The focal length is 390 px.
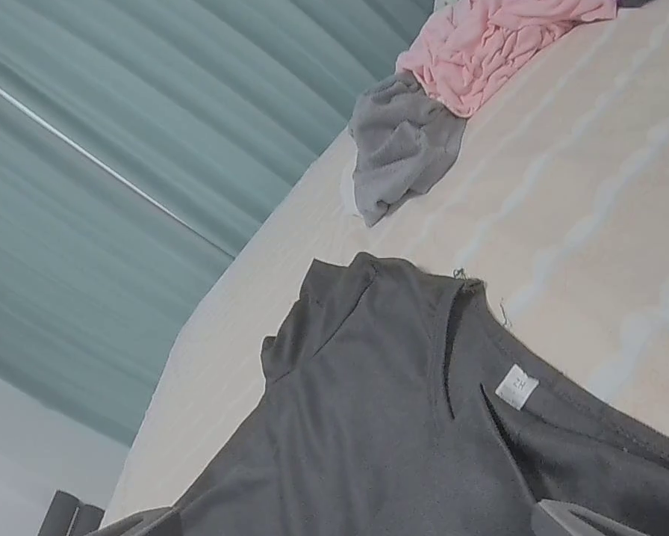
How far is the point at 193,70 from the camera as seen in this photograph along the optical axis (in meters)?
1.48

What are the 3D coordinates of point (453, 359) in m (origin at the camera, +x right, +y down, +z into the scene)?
(0.072, 0.054, 0.223)

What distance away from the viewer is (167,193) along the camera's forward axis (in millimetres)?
1676

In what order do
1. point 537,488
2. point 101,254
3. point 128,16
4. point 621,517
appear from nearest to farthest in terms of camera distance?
point 621,517, point 537,488, point 128,16, point 101,254

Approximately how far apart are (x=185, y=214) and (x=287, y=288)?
1.29 metres

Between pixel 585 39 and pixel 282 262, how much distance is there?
602mm

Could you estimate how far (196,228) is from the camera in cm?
175.4

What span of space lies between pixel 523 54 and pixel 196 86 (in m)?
1.43

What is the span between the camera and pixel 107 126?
5.007ft

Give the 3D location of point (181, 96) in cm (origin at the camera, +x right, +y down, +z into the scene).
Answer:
(-63.3, -72.1, 151.5)

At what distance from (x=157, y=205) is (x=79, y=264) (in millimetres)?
566

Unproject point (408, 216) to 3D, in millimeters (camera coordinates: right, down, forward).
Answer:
(77, -55, 406)

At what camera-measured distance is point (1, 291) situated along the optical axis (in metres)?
1.77

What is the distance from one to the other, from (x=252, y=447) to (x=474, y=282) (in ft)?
0.86

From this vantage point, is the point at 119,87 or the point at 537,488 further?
the point at 119,87

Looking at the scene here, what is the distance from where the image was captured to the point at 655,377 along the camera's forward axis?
0.404 feet

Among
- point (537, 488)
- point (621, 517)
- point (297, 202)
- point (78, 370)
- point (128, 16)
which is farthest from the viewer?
point (78, 370)

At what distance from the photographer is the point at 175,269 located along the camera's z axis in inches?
72.25

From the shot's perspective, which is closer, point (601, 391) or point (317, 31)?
point (601, 391)

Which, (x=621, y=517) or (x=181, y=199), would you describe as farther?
(x=181, y=199)

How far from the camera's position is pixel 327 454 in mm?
259

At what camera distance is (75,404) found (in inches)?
85.49

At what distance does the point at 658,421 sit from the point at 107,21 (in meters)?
1.94
